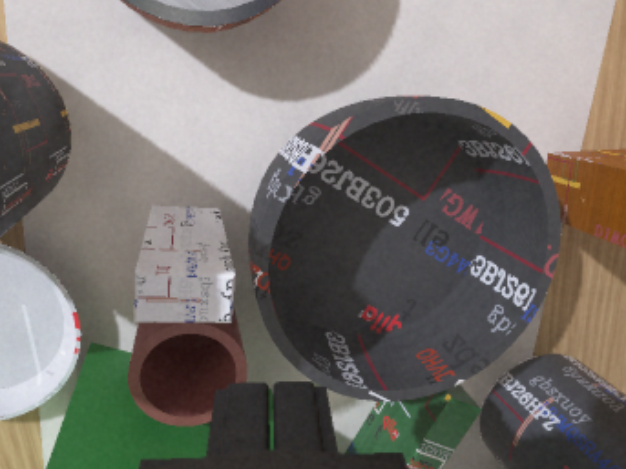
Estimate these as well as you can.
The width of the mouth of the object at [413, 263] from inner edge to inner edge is 4.1 in.
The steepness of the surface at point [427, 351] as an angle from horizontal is 86 degrees.
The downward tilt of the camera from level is 68 degrees.
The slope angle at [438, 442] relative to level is 1 degree.
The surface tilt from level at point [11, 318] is 0 degrees.
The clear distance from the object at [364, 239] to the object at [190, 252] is 0.4 in.
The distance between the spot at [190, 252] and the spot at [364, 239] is 3.6 in.
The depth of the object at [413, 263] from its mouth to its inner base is 1.5 in.
